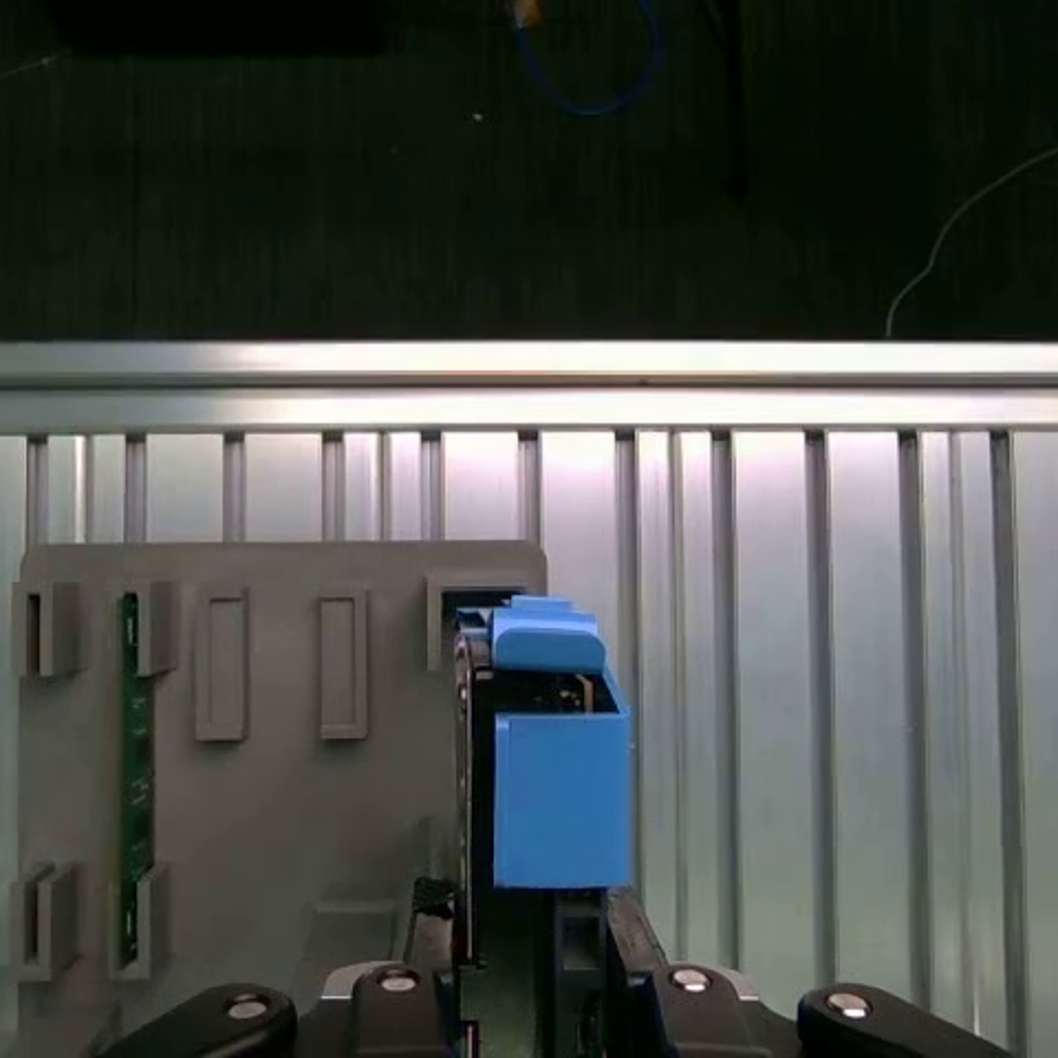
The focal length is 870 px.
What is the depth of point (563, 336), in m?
1.176
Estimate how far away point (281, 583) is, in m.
0.339
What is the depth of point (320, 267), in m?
1.163
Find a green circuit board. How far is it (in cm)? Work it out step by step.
Location: (135, 688)
Endpoints: (135, 957), (137, 598)
Size in the image = sqrt((137 - 135)**2 + (957 - 598)**2) = 359 px
Real size ~ 13.2 cm
Depth = focal length * real size / size in the image = 870 * 13.2 / 359 = 32.0 cm
